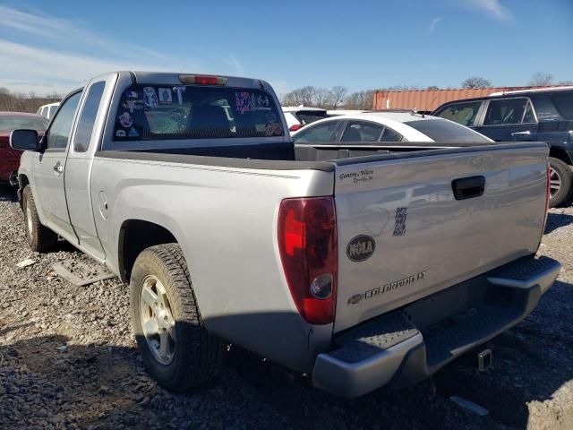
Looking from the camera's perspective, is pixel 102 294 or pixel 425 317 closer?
pixel 425 317

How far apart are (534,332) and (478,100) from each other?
6.18 m

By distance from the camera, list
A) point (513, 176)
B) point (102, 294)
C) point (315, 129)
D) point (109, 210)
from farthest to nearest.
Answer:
point (315, 129) → point (102, 294) → point (109, 210) → point (513, 176)

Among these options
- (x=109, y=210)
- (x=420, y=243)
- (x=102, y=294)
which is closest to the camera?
(x=420, y=243)

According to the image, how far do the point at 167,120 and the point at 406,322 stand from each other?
252cm

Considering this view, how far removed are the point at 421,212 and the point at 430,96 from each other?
861 inches

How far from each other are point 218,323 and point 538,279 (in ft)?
6.14

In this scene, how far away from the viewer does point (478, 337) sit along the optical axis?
7.50 ft

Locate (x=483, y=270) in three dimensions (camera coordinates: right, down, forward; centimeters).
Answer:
(113, 32, 253)

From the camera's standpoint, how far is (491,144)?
256cm

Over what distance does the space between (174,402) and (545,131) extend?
24.5 feet

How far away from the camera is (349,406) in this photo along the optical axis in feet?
8.30

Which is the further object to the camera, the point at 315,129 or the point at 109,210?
the point at 315,129

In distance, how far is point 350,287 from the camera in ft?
6.05

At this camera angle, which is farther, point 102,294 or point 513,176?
point 102,294

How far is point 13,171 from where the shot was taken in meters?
8.08

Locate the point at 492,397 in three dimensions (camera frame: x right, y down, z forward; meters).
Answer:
(1.25, 1.10, 2.66)

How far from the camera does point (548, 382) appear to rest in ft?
9.20

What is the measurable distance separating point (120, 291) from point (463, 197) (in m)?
3.17

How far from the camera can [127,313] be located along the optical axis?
368cm

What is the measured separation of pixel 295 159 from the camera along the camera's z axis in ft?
14.7

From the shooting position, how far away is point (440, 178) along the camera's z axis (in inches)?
82.6

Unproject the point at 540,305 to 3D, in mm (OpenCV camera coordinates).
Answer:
(2251, 798, 3895)
